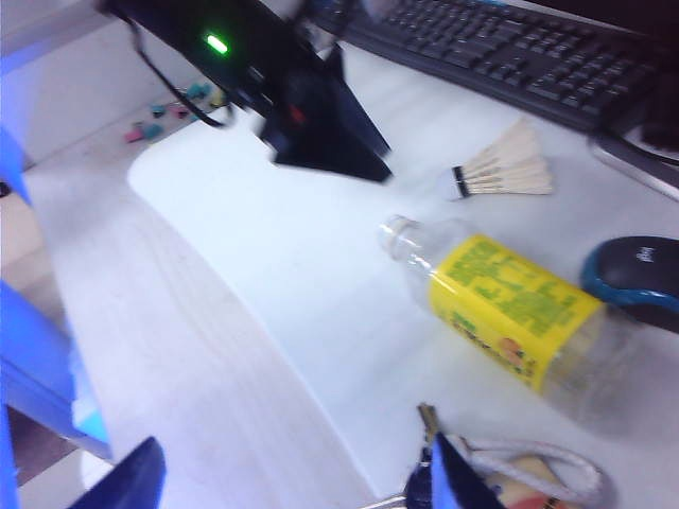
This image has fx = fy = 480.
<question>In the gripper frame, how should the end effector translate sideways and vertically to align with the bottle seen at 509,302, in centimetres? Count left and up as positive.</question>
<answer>-9.8, -8.4</answer>
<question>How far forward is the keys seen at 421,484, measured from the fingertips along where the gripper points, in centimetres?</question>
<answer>9.4</answer>
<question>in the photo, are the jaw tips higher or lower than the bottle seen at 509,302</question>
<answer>lower</answer>
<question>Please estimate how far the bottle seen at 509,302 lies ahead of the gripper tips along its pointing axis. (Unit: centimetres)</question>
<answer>15.6</answer>
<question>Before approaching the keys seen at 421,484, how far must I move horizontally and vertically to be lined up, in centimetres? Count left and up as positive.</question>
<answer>-4.8, -15.7</answer>
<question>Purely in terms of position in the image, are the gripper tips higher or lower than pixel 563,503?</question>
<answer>higher</answer>
